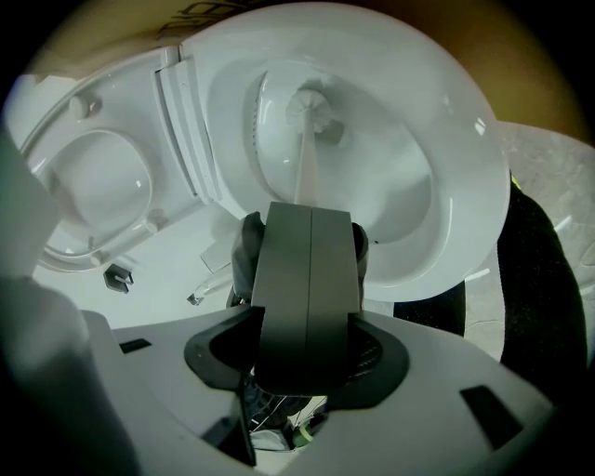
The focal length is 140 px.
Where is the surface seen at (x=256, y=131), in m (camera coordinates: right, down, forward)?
(-0.100, -0.259, 0.290)

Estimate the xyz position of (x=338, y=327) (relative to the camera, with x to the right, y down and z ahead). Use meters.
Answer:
(0.025, 0.054, 0.073)

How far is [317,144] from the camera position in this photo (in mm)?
368

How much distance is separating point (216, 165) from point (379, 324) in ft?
1.203

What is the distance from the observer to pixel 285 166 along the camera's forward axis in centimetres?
35.8

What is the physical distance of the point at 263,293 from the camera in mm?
82

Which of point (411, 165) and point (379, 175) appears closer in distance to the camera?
point (411, 165)

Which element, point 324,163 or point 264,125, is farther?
point 324,163

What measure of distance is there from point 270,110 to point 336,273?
1.182 ft

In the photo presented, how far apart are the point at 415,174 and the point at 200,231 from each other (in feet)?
4.027

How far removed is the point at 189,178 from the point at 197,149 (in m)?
0.104

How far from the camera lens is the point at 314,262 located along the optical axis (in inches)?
3.61

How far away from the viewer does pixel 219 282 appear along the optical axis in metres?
0.945

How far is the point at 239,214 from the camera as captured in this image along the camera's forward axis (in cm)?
33.7

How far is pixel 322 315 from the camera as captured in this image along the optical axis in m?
0.077

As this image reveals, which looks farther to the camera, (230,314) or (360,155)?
(360,155)

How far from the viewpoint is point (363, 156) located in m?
0.281

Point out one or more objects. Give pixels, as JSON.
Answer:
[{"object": "seat", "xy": [93, 186]}]
